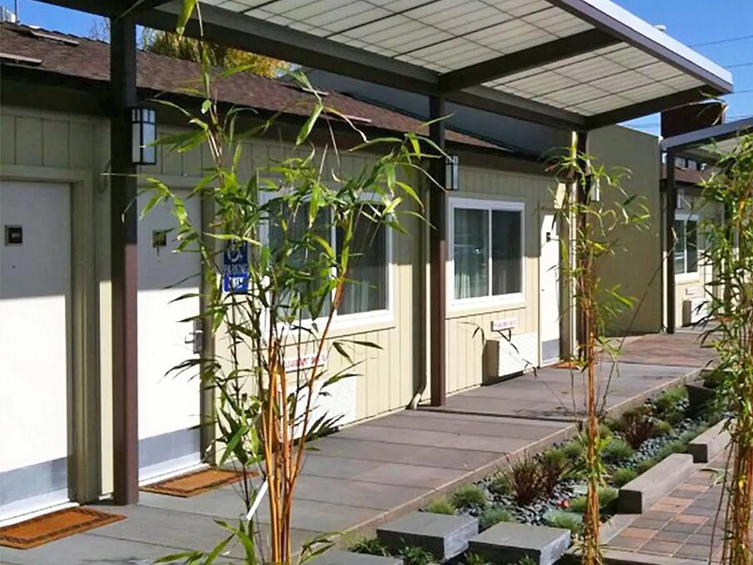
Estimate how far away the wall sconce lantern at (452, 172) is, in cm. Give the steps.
Edge pixels: (452, 154), (452, 190)
Real span ≈ 34.7 cm
Span in the image = 190 - 154 = 36 px
Focal length ≈ 1010 px
Depth = focal length · real span / span in the image = 1010 · 34.7 / 36 = 973.5 cm
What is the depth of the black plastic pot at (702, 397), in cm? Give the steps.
Edge pixels: (687, 392), (716, 392)
Real span ≈ 29.7 cm
Span in the image = 716 - 687 = 29 px
Depth = focal length · real span / span in the image = 1010 · 29.7 / 29 = 1034.4 cm
